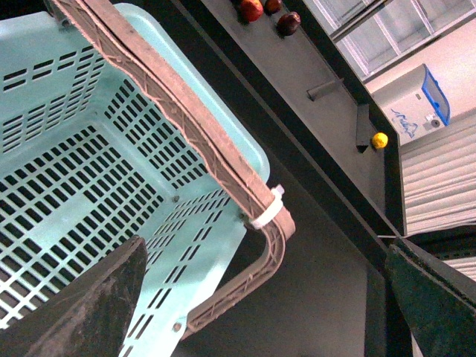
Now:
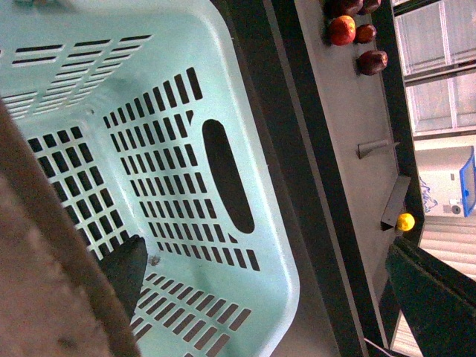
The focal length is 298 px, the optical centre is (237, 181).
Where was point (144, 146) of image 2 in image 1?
[137, 116]
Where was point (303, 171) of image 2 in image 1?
[261, 115]
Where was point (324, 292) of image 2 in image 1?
[324, 206]
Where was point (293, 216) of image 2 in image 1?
[270, 154]
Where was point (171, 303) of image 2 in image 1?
[194, 206]
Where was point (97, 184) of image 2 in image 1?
[117, 157]
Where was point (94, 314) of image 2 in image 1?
on the gripper
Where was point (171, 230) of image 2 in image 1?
[176, 166]
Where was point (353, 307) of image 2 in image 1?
[350, 207]
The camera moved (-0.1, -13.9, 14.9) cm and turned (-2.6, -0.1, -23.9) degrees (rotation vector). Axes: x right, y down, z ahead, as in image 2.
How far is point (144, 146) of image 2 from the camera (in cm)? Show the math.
Same point in image 1: (137, 116)
Lens distortion: small
Corrected for the turn = (137, 116) rotated by (2.6, 0.1, 23.9) degrees = (174, 67)
Parallax in y = 67 − 146 = -79 px
Pixels from centre = 67 − 181 = -114 px
Depth = (focal length × move down − pixels from centre × move ahead) ÷ parallax = (298 × (-13.9) − (-114) × 14.9) ÷ (-79) = (-4142.2 − (-1698.6)) ÷ (-79) = -2443.6 ÷ (-79) = 30.9 cm
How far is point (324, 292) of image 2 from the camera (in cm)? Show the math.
Same point in image 1: (324, 206)
Lens distortion: small
Corrected for the turn = (324, 206) rotated by (2.6, 0.1, 23.9) degrees = (309, 226)
Parallax in y = 226 − 292 = -66 px
Pixels from centre = 226 − 181 = 45 px
Depth = (focal length × move down − pixels from centre × move ahead) ÷ parallax = (298 × (-13.9) − 45 × 14.9) ÷ (-66) = (-4142.2 − 670.5) ÷ (-66) = -4812.7 ÷ (-66) = 72.9 cm
